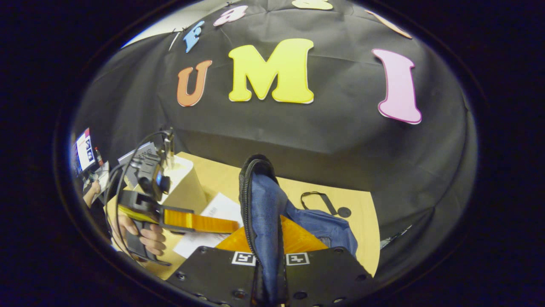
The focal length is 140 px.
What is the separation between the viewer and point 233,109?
21.18 inches

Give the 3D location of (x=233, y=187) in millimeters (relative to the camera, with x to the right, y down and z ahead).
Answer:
(-168, 141, 535)

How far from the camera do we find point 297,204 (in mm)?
466

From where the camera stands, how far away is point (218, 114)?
22.43 inches

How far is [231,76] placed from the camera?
47.0 centimetres

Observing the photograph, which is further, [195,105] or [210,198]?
[195,105]

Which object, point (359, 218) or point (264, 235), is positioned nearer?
point (264, 235)

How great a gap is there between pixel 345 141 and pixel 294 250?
1.408 ft

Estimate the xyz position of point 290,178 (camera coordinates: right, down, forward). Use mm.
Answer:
(75, 106, 594)

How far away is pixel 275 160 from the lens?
1.846 feet

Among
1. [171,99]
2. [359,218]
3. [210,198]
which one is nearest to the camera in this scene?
[359,218]

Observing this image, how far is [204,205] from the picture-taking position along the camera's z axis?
417 mm

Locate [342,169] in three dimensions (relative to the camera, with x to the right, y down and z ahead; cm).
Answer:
(26.3, 5.3, 47.6)

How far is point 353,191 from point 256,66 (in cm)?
71.3

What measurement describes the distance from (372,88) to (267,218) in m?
0.470

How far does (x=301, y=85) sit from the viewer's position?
394 mm

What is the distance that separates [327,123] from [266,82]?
277mm

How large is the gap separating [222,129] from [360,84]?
0.596 metres

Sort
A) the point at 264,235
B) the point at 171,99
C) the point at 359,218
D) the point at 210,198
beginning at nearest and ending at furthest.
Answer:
1. the point at 264,235
2. the point at 359,218
3. the point at 210,198
4. the point at 171,99

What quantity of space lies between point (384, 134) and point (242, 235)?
0.484m

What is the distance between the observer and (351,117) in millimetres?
366

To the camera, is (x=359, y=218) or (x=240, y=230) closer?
(x=240, y=230)

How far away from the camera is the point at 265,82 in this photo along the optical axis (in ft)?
1.440
